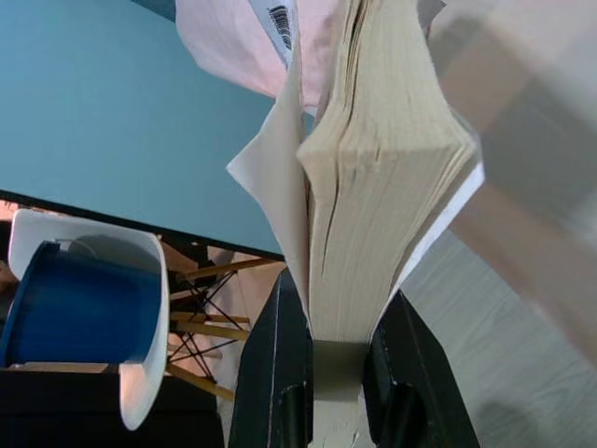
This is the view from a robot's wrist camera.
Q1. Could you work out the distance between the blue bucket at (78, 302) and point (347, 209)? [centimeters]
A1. roughly 98.9 cm

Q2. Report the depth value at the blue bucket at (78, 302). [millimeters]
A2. roughly 881 mm

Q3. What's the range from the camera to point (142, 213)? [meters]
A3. roughly 0.862 m

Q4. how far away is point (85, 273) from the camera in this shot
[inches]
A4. roughly 36.7 in

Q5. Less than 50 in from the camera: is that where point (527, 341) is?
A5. yes

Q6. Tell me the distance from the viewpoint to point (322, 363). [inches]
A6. roughly 3.0 in

